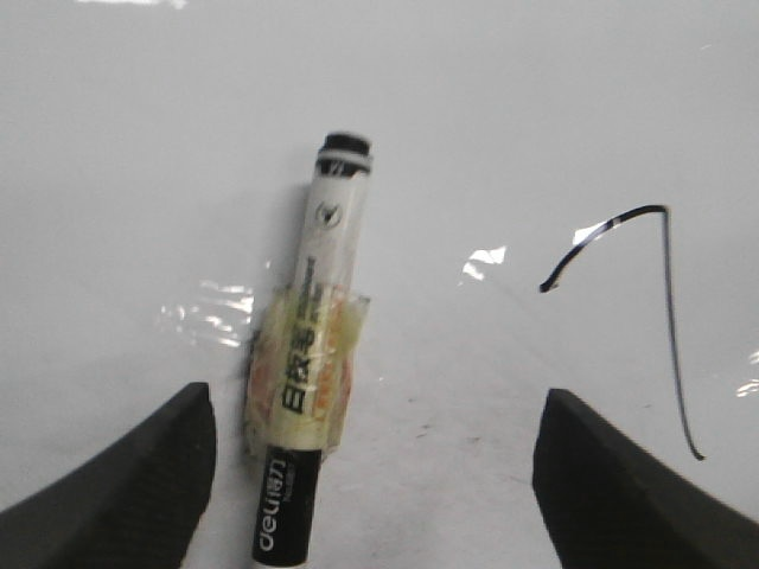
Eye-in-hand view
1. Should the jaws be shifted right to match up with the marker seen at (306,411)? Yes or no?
No.
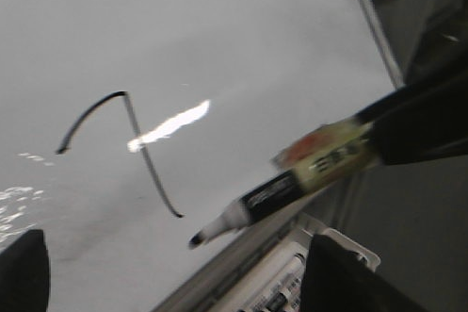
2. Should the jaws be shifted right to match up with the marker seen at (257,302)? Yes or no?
Yes.
